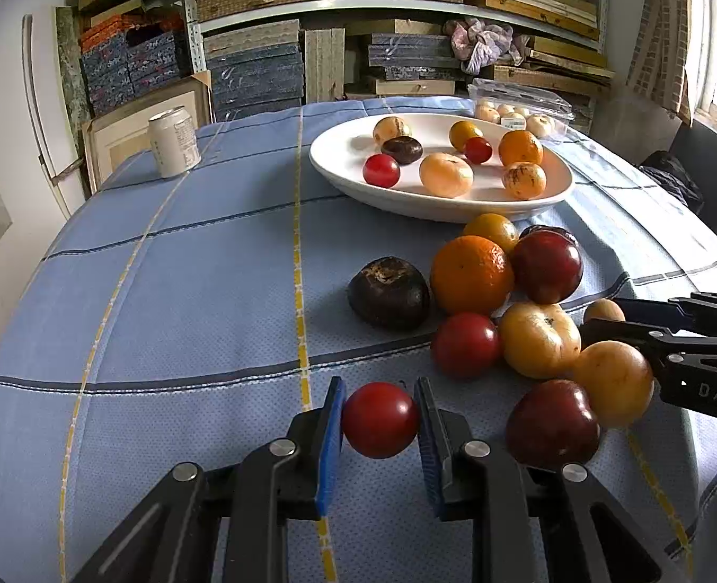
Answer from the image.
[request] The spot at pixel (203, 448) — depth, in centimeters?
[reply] The distance between the lens and the spot at pixel (203, 448) is 13.1 cm.
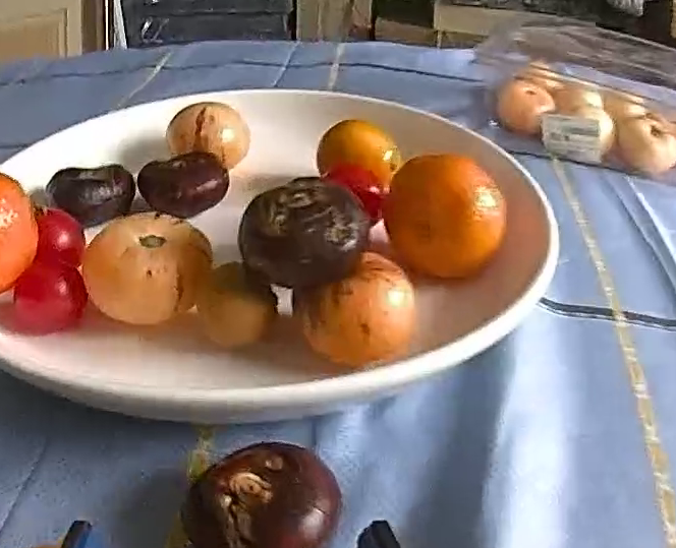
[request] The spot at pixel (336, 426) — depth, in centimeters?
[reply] The distance between the lens and the spot at pixel (336, 426) is 19.6 cm.
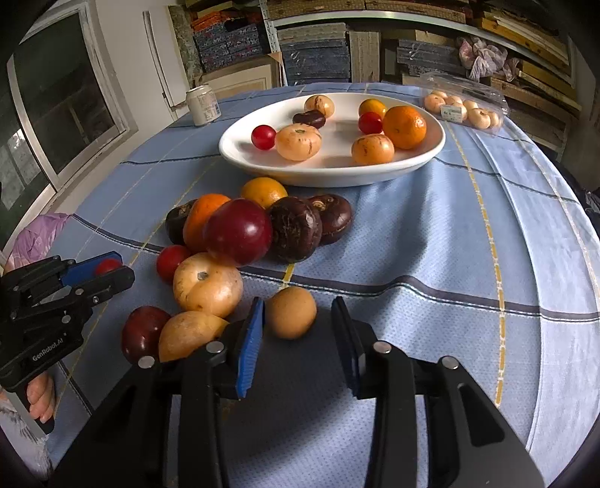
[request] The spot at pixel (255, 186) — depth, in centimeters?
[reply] The distance between the lens and the spot at pixel (255, 186) is 16.2 cm.
